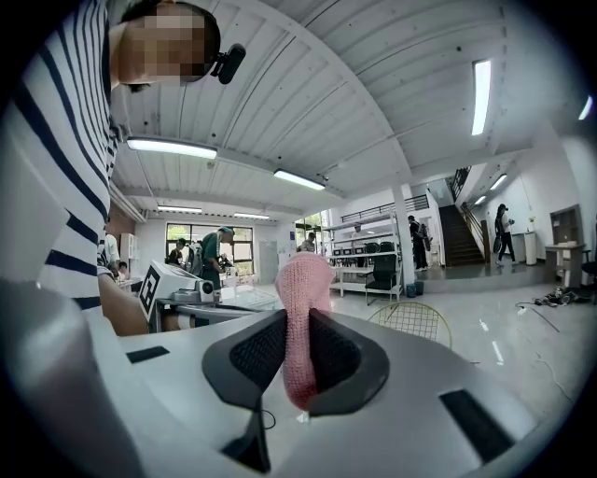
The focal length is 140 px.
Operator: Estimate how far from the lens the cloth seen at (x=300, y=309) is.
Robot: ~3.8 in
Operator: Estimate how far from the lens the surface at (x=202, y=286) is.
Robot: ~7.1 in
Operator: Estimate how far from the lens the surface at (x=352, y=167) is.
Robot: ~104.9 in
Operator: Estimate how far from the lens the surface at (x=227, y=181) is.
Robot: ~111.0 in
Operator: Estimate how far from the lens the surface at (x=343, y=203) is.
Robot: ~162.6 in
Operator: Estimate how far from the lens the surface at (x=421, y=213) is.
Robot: ~171.4 in
